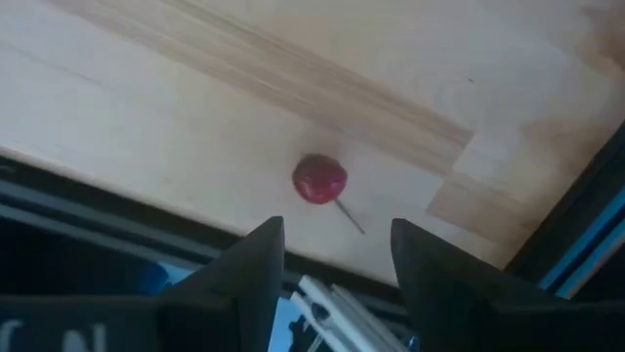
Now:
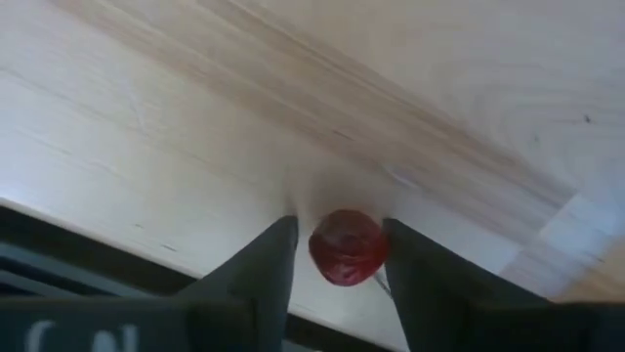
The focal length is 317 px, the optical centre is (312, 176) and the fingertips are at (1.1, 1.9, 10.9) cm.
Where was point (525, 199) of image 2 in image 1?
[439, 141]
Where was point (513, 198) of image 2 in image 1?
[430, 140]
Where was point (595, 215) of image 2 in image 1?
[491, 149]
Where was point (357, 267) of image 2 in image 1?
[327, 191]
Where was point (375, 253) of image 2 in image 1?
[338, 183]
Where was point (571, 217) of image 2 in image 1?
[474, 152]
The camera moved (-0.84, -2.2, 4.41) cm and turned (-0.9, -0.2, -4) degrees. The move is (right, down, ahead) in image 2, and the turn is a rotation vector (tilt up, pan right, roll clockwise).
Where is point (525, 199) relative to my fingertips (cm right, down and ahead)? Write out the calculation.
Match in image 1: (439, 141)
Lens distortion: small
Without the rotation = (439, 141) rotated by (0.9, 0.2, 4) degrees = (443, 145)
Disparity in x = 443 - 525 = -82 px
Pixels from centre = 443 - 312 = 131 px
Depth = (focal length * move right - pixels from centre * move ahead) / disparity = (317 * (-0.84) - 131 * 4.41) / (-82) = (-266.28 - 577.71) / (-82) = -843.99 / (-82) = 10.3 cm
Right of the camera = (x - centre x) * depth / focal length = (525 - 312) * 10.3 / 317 = 6.9 cm
Down from the camera = (y - centre y) * depth / focal length = (199 - 176) * 10.3 / 317 = 0.7 cm
From the fingertips = (right, down, depth) - fingertips = (6.9, 0.7, 10.3) - (1.1, 1.9, 10.9) = (5.8, -1.2, -0.6) cm
Would the fingertips close on that exact spot? no
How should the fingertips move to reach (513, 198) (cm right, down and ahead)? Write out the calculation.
Match in image 1: (430, 140)
Lens distortion: small
Without the rotation = (430, 140) rotated by (0.9, 0.2, 4) degrees = (434, 143)
Disparity in x = 434 - 513 = -79 px
Pixels from centre = 434 - 312 = 122 px
Depth = (focal length * move right - pixels from centre * move ahead) / disparity = (317 * (-0.84) - 122 * 4.41) / (-79) = (-266.28 - 538.02) / (-79) = -804.3 / (-79) = 10.2 cm
Right of the camera = (x - centre x) * depth / focal length = (513 - 312) * 10.2 / 317 = 6.5 cm
Down from the camera = (y - centre y) * depth / focal length = (198 - 176) * 10.2 / 317 = 0.7 cm
From the fingertips = (right, down, depth) - fingertips = (6.5, 0.7, 10.2) - (1.1, 1.9, 10.9) = (5.4, -1.2, -0.7) cm
Would the fingertips close on that exact spot? no
